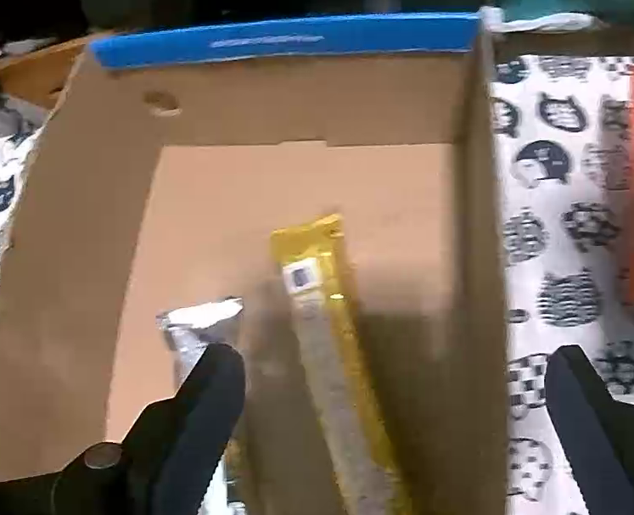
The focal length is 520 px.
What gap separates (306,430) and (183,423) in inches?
7.82

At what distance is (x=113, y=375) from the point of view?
309 mm

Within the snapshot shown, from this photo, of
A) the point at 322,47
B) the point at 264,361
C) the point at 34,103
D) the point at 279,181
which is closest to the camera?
the point at 322,47

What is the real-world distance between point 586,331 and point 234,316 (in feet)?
0.652

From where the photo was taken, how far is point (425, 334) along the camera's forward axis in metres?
0.282

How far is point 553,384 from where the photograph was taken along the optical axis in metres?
0.105

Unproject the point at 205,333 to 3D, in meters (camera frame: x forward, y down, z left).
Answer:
(0.289, 0.043, 0.063)

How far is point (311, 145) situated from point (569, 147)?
0.561 ft

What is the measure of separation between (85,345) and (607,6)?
0.501 meters

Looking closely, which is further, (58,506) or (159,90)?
(159,90)

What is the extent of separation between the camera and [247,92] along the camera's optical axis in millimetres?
298

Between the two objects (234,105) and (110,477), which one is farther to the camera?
(234,105)

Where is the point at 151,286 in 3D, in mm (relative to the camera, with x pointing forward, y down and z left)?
(329, 20, 108)

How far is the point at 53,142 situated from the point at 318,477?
0.749ft

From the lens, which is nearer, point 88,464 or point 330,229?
point 88,464

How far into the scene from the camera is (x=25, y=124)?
2.548 ft

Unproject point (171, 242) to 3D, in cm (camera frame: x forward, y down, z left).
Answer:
(33.8, -0.9, 9.8)

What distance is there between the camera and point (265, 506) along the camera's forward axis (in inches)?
10.33

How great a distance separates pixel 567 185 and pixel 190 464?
28.0cm

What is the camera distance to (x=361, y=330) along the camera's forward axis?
0.291 metres

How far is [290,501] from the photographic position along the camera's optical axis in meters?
0.261

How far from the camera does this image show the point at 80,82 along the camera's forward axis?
26.7 centimetres

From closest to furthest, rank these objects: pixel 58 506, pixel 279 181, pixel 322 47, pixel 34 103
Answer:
pixel 58 506, pixel 322 47, pixel 279 181, pixel 34 103
